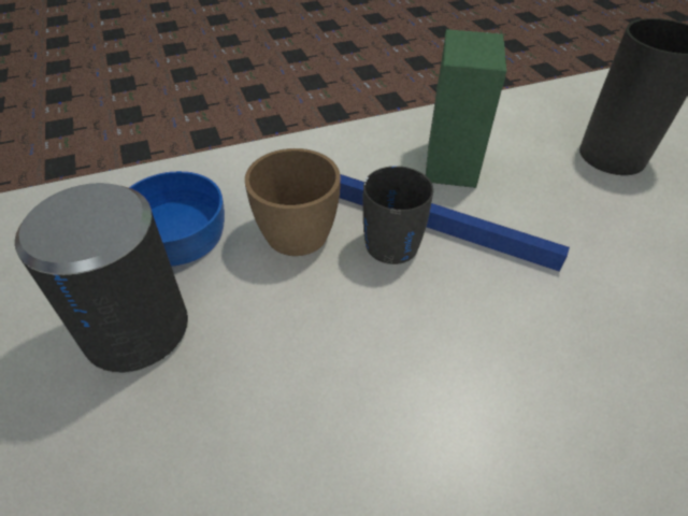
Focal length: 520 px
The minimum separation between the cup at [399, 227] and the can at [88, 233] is 0.147 m.
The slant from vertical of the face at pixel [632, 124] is 1°.
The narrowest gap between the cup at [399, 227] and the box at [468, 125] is 0.064 m.
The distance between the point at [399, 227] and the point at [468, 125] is 0.124 m.
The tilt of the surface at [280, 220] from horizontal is 86°.
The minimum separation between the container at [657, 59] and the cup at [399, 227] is 0.205 m.
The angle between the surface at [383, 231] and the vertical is 2°.
